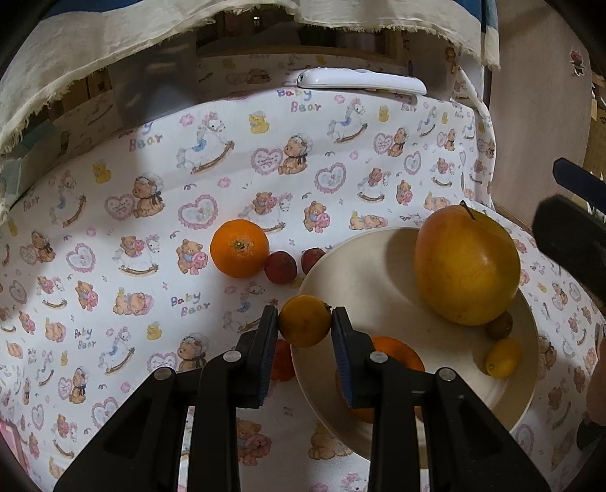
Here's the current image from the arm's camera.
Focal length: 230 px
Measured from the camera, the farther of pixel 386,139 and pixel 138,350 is pixel 386,139.
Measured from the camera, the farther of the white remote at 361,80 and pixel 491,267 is the white remote at 361,80.
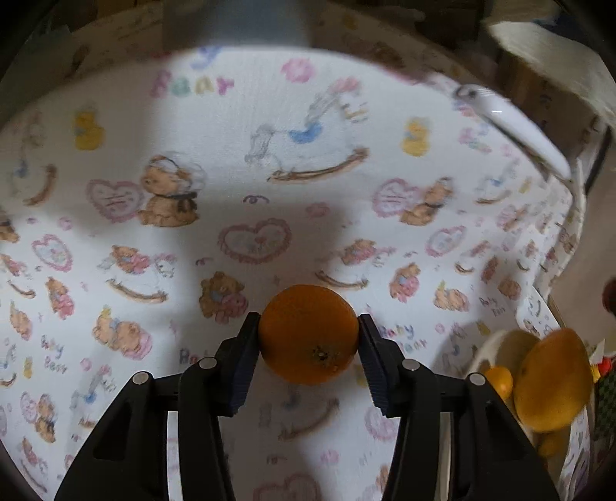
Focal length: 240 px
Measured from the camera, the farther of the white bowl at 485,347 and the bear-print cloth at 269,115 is the white bowl.
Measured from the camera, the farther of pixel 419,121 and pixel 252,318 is pixel 252,318.
